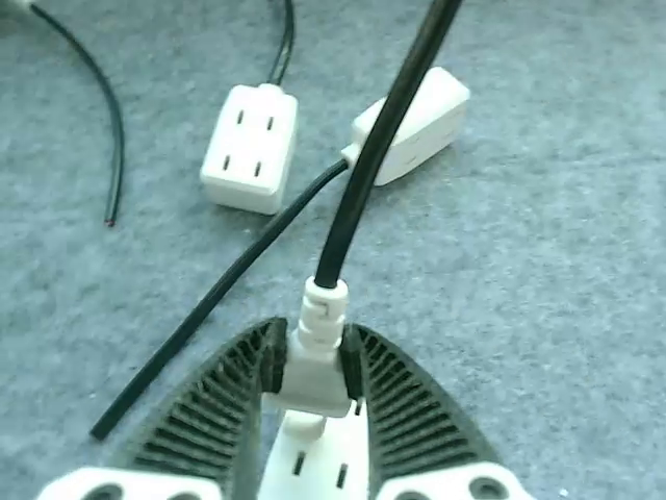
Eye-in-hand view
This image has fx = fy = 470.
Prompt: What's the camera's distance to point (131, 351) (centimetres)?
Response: 16.8cm

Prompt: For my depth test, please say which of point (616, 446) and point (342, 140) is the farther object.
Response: Point (342, 140)

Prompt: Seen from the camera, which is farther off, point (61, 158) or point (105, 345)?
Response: Point (61, 158)

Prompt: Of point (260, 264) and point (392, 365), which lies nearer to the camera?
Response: Point (392, 365)

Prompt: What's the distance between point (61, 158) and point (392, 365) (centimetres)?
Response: 17.3cm

